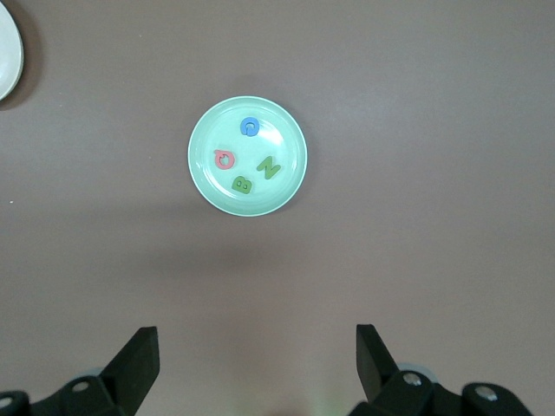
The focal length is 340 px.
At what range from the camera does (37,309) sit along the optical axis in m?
0.641

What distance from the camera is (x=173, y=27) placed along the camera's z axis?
55.0 cm

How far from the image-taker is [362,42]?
54.5 centimetres

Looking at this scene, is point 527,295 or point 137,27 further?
point 527,295

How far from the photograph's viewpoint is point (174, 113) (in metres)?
0.573

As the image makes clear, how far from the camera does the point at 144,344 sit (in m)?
0.133

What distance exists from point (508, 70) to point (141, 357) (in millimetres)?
661

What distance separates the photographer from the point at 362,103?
0.561 metres

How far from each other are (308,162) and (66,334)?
0.571m

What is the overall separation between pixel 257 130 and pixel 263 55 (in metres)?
0.123

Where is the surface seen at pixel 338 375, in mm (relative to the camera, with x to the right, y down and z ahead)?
(114, 322, 644)

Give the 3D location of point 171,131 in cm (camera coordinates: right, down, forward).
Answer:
(-18.7, -13.5, 57.8)

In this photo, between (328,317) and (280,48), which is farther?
(328,317)

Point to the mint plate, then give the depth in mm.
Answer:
(209, 185), 577 mm

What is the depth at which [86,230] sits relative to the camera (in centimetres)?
61.2

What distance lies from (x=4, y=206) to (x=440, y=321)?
832 mm

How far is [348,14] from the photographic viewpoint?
1.767 feet
